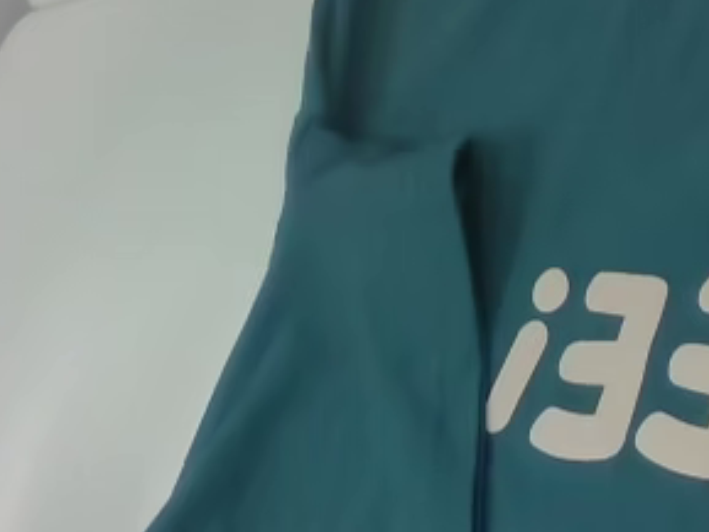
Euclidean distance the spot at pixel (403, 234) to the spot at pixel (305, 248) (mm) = 51
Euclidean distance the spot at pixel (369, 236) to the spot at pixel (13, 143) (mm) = 366
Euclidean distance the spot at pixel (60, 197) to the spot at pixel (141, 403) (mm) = 174
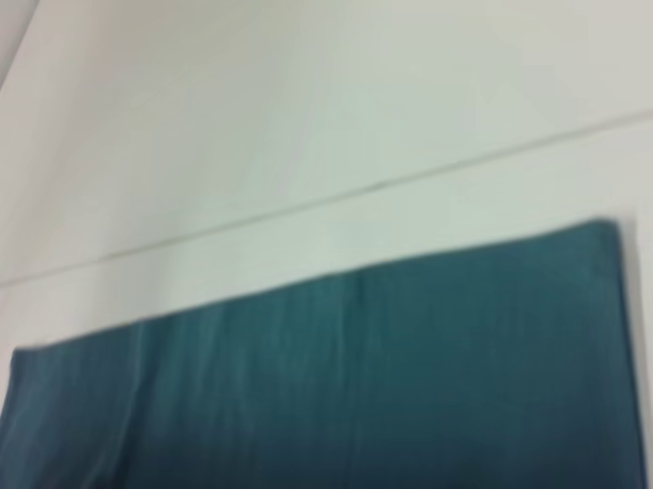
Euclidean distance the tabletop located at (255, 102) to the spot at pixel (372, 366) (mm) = 300
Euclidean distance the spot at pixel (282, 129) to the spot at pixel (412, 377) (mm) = 263
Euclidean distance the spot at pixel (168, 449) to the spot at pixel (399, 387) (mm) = 181
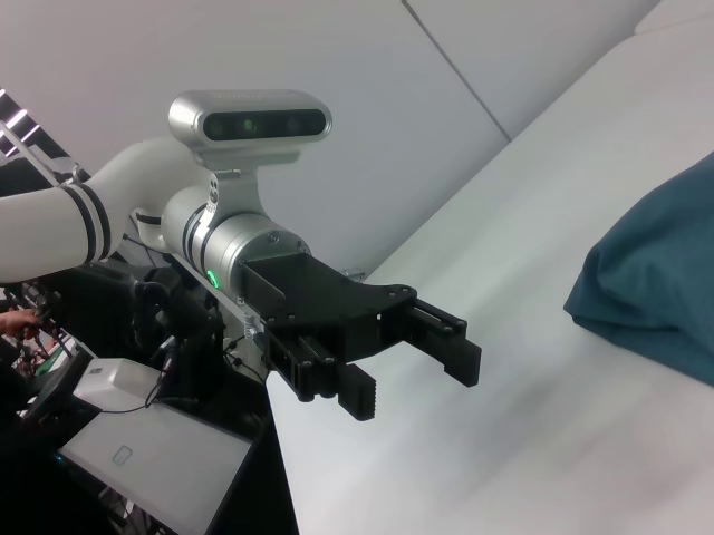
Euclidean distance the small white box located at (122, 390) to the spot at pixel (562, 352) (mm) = 1467
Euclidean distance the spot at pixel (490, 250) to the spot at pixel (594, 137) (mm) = 153
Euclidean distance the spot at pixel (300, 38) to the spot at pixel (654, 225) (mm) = 491
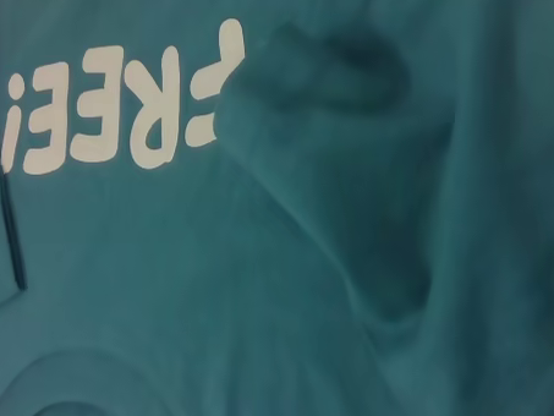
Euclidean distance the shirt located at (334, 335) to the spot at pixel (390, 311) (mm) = 28
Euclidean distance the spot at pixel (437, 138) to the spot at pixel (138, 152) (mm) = 150
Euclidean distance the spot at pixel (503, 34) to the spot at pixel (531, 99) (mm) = 22
